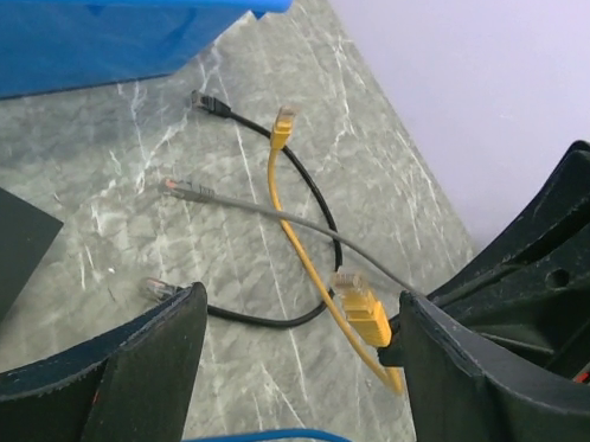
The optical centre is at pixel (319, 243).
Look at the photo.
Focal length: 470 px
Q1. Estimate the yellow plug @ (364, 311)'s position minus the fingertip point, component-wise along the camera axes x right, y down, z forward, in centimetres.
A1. [2.3, 0.8, 2.9]

